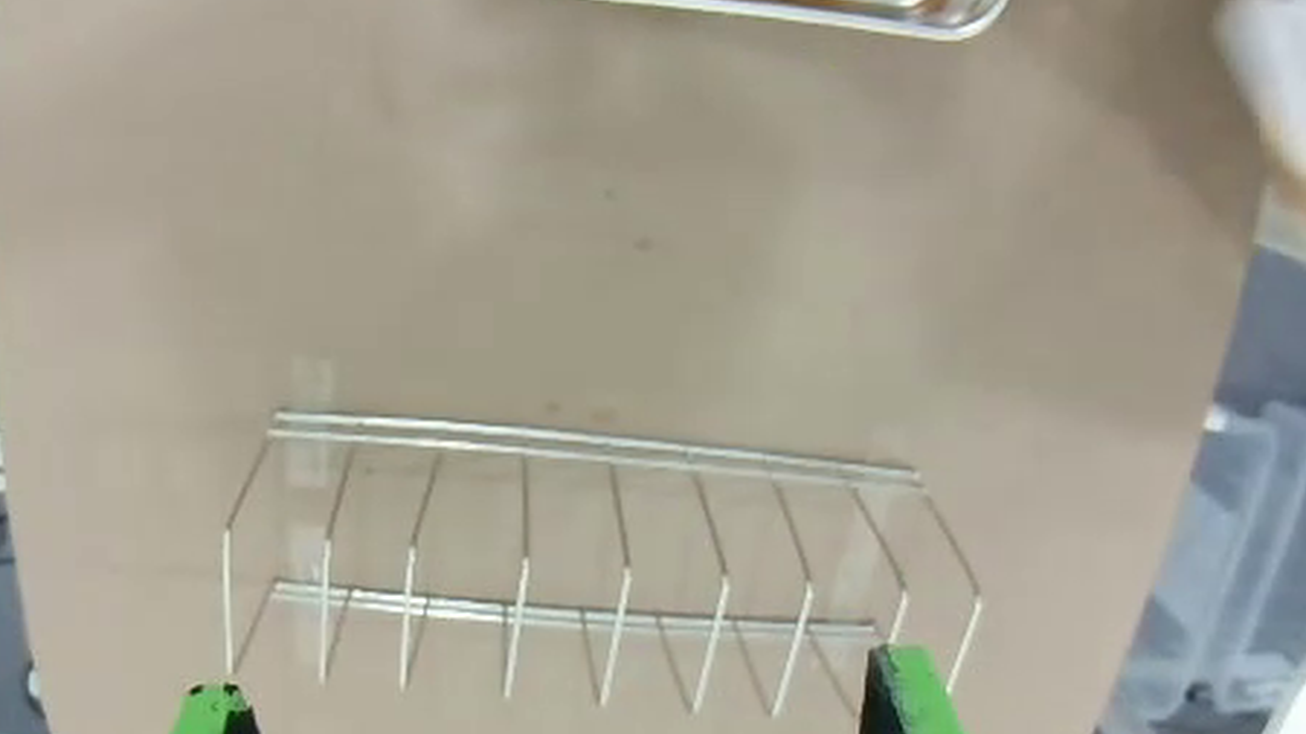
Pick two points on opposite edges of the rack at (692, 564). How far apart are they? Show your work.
Real size ≈ 38.0 cm
Opposite edges: (225, 541), (980, 596)
Size in pixels = √((980 − 225)² + (596 − 541)²) = 757 px
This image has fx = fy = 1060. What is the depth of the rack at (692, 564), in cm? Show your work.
Distance from the camera = focal length × real size / size in pixels = 1060 × 38.0 / 757 = 53.2 cm
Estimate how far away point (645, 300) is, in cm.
44.8
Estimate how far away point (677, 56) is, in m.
0.405
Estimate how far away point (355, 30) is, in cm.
39.4
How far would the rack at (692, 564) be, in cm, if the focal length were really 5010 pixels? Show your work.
Distance from the camera = focal length × real size / size in pixels = 5010 × 38.0 / 757 = 251.5 cm
